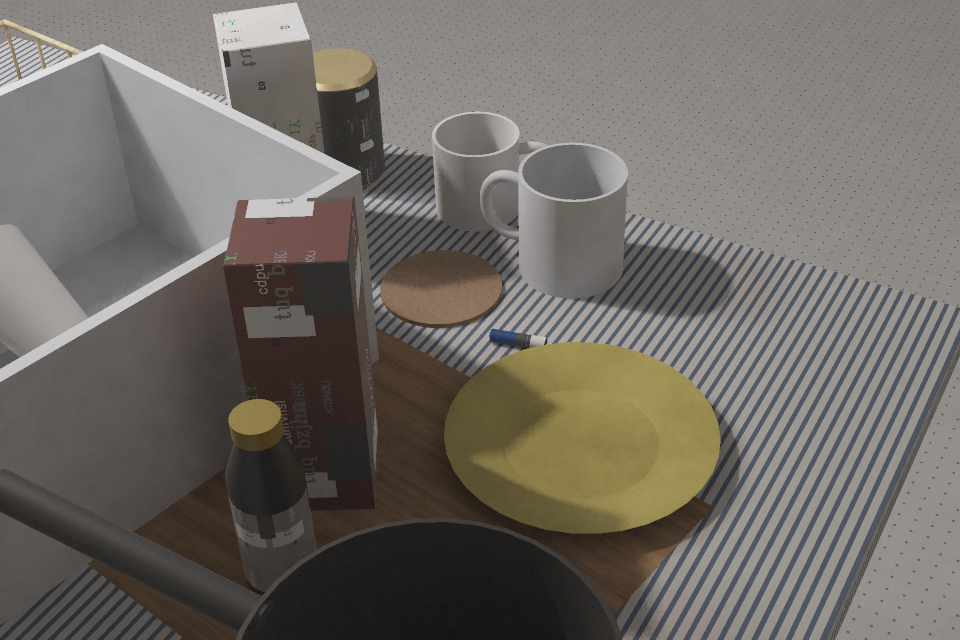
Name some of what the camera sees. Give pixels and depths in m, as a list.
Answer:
- mug (474,170): 1.110 m
- coaster (441,289): 1.080 m

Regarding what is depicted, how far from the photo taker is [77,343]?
782 millimetres

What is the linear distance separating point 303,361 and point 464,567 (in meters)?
0.164

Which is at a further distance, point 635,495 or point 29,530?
point 635,495

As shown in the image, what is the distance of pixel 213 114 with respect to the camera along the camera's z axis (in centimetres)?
98.8

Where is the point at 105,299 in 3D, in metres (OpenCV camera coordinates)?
(-0.306, -0.017, 1.082)

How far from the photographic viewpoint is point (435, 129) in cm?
113.8

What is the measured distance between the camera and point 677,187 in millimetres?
2822

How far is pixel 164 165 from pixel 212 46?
2.410m

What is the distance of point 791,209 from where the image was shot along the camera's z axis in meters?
2.748

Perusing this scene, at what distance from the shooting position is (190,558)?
0.868 meters

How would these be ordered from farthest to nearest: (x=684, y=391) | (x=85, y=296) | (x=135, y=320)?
1. (x=85, y=296)
2. (x=684, y=391)
3. (x=135, y=320)

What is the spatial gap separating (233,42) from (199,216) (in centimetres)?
15.1

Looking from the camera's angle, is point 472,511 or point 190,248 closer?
point 472,511

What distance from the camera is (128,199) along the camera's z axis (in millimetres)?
1146

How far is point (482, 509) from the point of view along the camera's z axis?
0.895 meters

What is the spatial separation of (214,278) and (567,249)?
0.310 metres

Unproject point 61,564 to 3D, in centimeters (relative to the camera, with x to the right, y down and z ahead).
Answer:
(-26.8, 15.6, 84.8)
